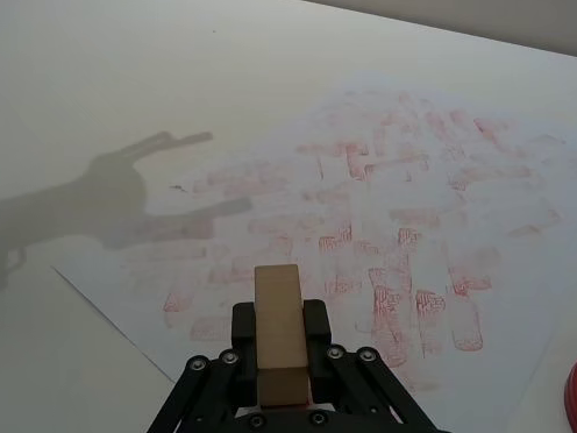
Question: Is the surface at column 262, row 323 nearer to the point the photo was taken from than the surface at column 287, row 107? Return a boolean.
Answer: True

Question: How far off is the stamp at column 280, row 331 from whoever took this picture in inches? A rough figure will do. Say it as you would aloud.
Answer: Six inches.

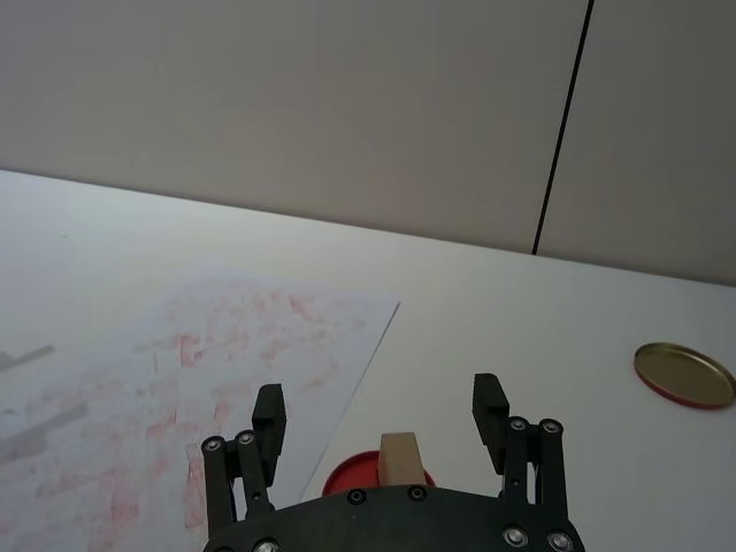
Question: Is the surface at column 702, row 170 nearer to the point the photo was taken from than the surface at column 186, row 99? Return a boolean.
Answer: True

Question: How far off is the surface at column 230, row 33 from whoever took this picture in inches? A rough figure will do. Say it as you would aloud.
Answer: Twenty inches.

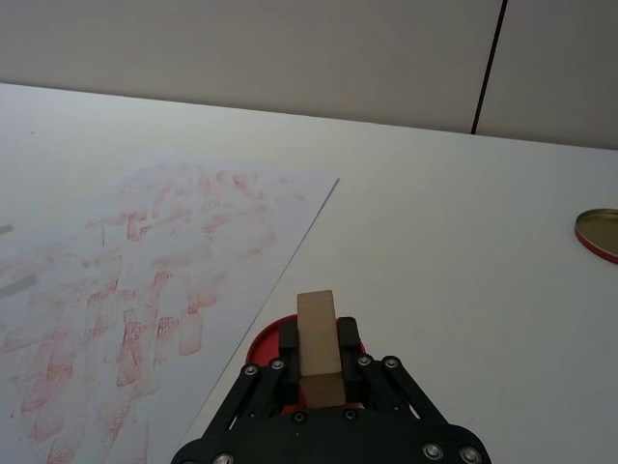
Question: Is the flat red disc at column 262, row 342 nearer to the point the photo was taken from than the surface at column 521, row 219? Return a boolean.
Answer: True

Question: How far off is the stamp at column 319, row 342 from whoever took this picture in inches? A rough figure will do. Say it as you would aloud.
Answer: Six inches.

